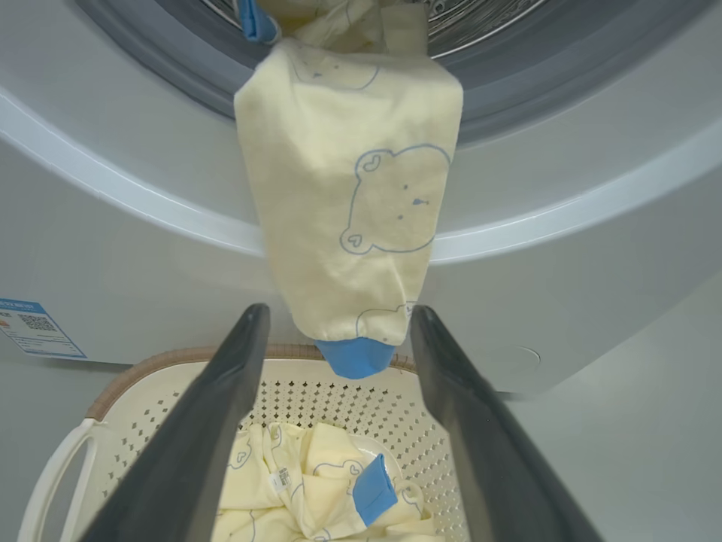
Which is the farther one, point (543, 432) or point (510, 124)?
point (543, 432)

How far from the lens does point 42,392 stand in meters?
0.372

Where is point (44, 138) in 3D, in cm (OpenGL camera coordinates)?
(-16.7, 7.0, -17.8)

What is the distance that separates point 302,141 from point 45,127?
14.0cm

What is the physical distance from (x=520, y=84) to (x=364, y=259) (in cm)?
12.2

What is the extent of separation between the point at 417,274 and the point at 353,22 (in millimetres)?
155

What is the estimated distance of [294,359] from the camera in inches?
11.96

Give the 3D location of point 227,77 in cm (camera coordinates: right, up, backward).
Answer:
(-6.4, 9.3, -17.0)

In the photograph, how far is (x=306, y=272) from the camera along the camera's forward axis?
227 millimetres

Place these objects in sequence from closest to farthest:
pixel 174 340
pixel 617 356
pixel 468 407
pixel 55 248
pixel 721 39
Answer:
pixel 468 407 → pixel 721 39 → pixel 55 248 → pixel 174 340 → pixel 617 356

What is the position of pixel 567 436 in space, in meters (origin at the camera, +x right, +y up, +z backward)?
(0.246, -0.198, -0.451)

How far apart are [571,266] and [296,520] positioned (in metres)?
0.295

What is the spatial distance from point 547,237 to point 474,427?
0.654ft

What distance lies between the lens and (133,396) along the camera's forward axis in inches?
10.72

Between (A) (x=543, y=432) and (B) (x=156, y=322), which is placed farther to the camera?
(A) (x=543, y=432)

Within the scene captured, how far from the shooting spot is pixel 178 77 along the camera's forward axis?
0.544ft

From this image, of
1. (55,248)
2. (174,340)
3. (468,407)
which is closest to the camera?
(468,407)

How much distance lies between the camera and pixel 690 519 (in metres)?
0.420

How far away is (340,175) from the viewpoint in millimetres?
182

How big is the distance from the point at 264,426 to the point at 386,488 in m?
0.141

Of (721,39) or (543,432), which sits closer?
(721,39)

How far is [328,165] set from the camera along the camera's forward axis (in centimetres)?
17.8

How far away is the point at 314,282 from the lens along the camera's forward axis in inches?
9.11
